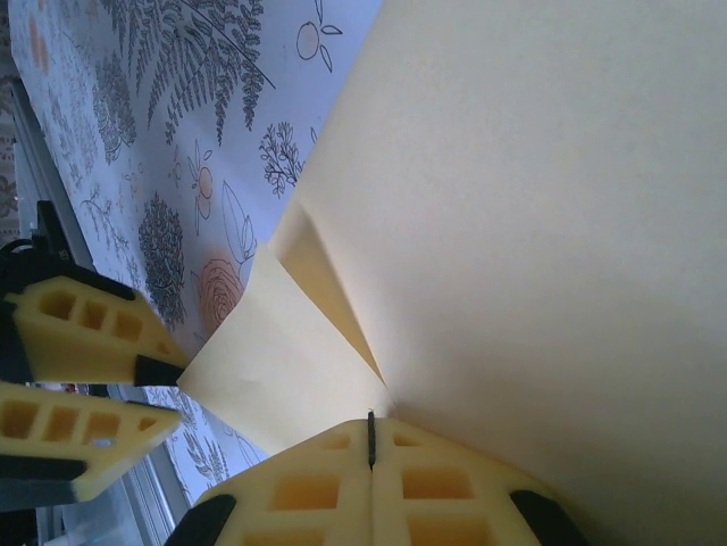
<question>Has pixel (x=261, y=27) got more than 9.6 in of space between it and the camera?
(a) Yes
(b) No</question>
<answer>b</answer>
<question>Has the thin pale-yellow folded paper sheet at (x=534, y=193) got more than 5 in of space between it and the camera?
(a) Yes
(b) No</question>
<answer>b</answer>
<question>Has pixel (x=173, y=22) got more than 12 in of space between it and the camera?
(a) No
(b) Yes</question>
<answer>a</answer>
